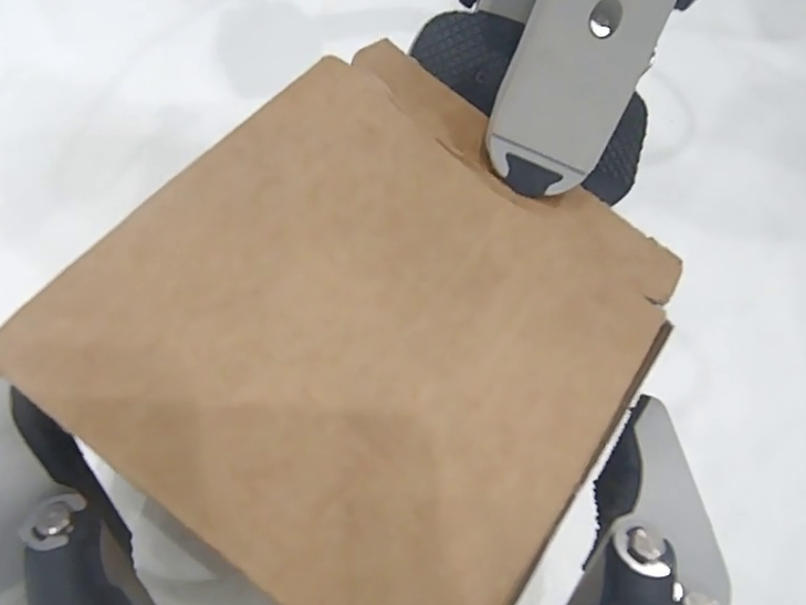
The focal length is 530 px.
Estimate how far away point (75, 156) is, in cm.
17.5
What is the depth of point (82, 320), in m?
0.082
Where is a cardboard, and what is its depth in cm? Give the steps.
Pixel: (366, 363)
Opposite edges: (172, 181), (566, 504)
Size in the image = √((566 − 172)² + (504 − 181)²) = 509 px
Physical size ≈ 8.8 cm
Depth = focal length × physical size ÷ size in the image = 530 × 8.8 ÷ 509 = 9.2 cm
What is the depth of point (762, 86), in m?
0.266
